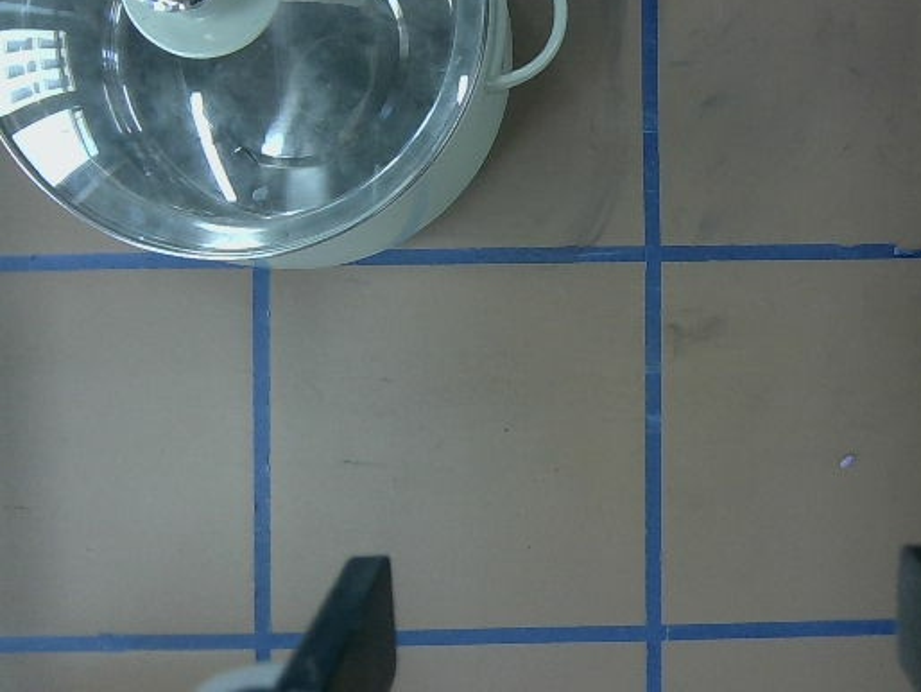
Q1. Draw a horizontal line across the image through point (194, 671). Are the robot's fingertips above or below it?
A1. above

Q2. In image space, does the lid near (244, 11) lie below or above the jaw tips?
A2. above

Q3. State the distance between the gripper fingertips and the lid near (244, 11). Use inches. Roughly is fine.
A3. about 11 inches

